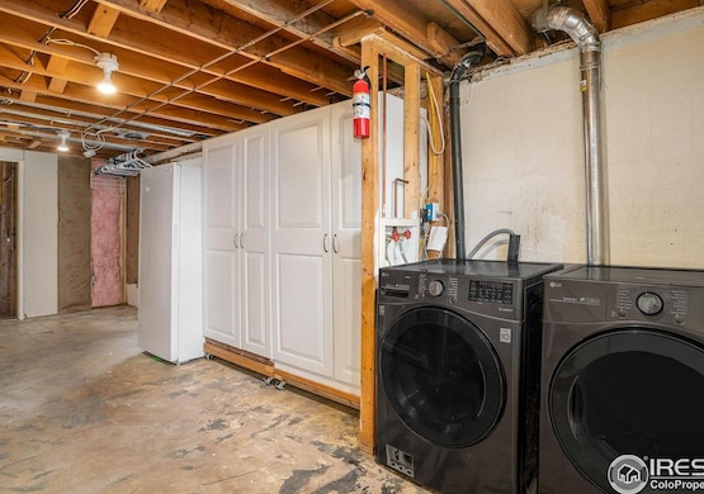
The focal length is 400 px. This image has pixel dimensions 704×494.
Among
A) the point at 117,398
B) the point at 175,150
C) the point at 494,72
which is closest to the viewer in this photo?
the point at 494,72

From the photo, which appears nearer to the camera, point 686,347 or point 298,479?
point 686,347

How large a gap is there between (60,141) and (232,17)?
11.3 feet

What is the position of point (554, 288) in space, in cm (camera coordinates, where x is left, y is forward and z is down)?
(-71, 137, 14)

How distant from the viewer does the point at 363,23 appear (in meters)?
2.00

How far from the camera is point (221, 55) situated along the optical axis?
2.44m

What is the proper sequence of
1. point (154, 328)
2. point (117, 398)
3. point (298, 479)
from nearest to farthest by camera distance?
point (298, 479) → point (117, 398) → point (154, 328)

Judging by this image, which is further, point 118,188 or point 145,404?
point 118,188

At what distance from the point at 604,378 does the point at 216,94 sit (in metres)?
2.91

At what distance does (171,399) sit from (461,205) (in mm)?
2238

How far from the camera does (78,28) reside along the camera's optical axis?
2.02 meters

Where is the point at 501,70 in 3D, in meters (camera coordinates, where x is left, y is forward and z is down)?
(-0.85, 2.23, -1.00)

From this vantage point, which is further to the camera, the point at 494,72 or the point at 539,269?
the point at 494,72

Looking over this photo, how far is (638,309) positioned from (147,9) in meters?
2.34

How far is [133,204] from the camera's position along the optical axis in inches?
230

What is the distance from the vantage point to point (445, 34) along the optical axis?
215cm

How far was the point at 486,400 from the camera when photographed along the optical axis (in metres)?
1.49

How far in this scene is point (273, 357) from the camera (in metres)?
2.89

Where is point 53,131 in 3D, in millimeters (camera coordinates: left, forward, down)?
(3064, 4121, -1194)

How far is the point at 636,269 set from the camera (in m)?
1.72

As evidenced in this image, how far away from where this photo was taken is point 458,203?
2275 mm

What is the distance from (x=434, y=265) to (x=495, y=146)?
2.79 ft

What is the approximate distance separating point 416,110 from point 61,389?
3.02 metres
